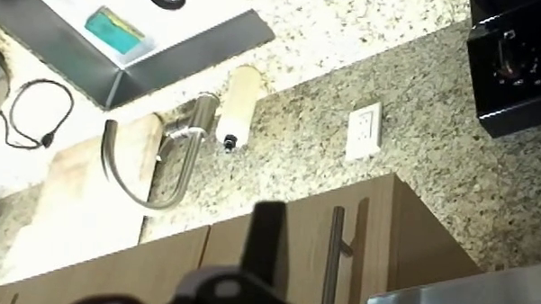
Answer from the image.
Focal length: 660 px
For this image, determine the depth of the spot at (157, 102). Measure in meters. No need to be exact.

The distance between the lens and the spot at (157, 102) is 1.55 meters.

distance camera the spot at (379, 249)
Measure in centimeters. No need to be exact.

The spot at (379, 249) lies at roughly 62 centimeters from the camera.

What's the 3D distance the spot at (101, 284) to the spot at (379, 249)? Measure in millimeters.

A straight line from the spot at (101, 284) to the spot at (379, 249) would be 411 millimeters long.

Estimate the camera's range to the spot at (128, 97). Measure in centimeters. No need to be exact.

The estimated depth of the spot at (128, 97) from the camera is 159 centimeters.

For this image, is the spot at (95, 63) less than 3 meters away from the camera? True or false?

True.

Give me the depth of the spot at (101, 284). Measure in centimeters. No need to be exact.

The spot at (101, 284) sits 87 centimeters from the camera.

